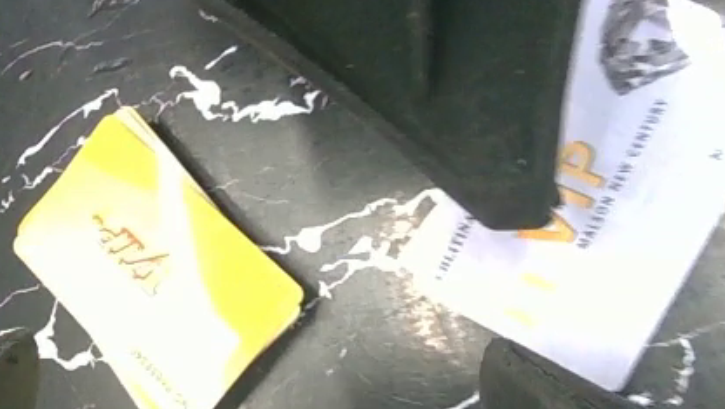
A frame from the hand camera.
Operator: Tell me how far into the scene the spot at pixel [612, 167] sits, measured from the camera. Report lengths in cm.
Robot: 18.6 centimetres
Operator: I want to know how far the yellow card at [157, 291] is from the camera. Report lengths in cm.
Robot: 21.2 centimetres
Operator: What's the straight distance from the spot at pixel [225, 47] over to the yellow card at [157, 291] in cm?
Robot: 7.7 centimetres
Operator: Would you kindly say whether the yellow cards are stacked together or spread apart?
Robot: Stacked together
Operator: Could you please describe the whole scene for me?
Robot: A dark surface with white marble-like veins holds some yellow cards on the left and a pale item printed with "VIP" and "MALSON NEW CENTURY" on the right. A dark gripper part reaches in from the top and partly covers the pale item, with more dark parts at the bottom edge. Bright glare washes out some of the printing.
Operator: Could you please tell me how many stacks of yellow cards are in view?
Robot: There is one stack of yellow cards.
Operator: Estimate the camera's range to the spot at pixel [88, 124]. Report lengths in cm.
Robot: 24.0 centimetres
